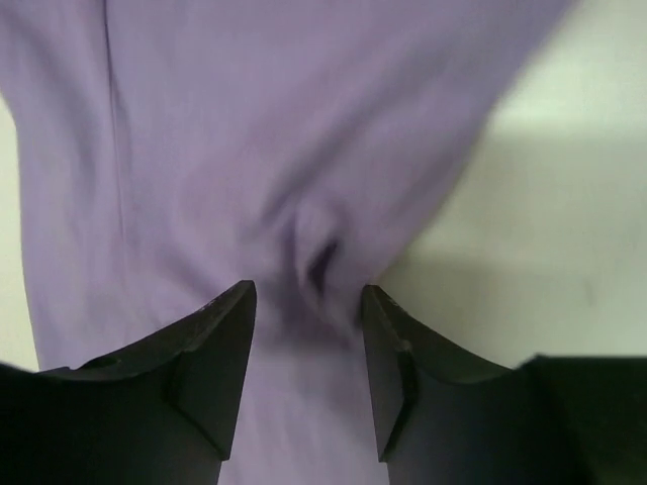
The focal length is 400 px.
<question>Estimate the camera's range to the spot at 302,97. Roughly is fine.</question>
<answer>15 centimeters.</answer>
<question>Estimate the camera's range to the spot at 202,221. Roughly is fine.</question>
<answer>18 centimeters.</answer>
<question>Estimate the camera's range to the spot at 627,338. Roughly is fine.</question>
<answer>14 centimeters.</answer>
